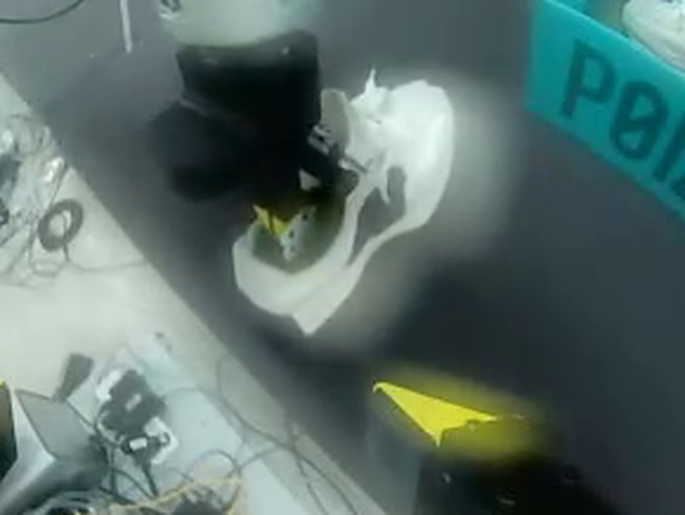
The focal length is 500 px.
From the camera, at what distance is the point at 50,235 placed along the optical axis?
1.547 m

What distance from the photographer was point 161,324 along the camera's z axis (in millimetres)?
1329

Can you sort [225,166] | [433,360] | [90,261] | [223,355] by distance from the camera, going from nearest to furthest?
[225,166], [433,360], [223,355], [90,261]

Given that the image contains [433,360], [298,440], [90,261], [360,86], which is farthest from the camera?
[90,261]

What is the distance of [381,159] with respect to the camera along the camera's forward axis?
441 mm

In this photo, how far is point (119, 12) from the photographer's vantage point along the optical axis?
74.5 cm

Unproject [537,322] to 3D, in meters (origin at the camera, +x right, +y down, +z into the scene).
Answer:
(0.185, 0.061, 0.439)

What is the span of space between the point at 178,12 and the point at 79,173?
0.488m

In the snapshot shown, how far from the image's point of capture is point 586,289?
0.440 meters

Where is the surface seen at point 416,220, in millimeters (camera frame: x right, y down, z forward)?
(73, -34, 484)

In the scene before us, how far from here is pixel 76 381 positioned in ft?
4.221

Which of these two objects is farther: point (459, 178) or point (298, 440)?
point (298, 440)

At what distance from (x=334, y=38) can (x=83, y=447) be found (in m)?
1.052

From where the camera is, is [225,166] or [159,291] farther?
[159,291]

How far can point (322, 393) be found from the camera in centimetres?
45.0

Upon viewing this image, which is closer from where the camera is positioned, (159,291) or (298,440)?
(298,440)

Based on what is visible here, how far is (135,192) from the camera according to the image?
1.899ft

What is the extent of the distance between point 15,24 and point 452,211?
1.001m

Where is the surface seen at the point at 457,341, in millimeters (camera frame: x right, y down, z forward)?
(108, 76, 447)

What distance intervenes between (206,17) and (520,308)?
36.7cm

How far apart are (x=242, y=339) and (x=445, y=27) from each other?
45.1 centimetres

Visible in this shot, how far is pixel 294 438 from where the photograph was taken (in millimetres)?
1115

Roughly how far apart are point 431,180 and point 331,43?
259 mm
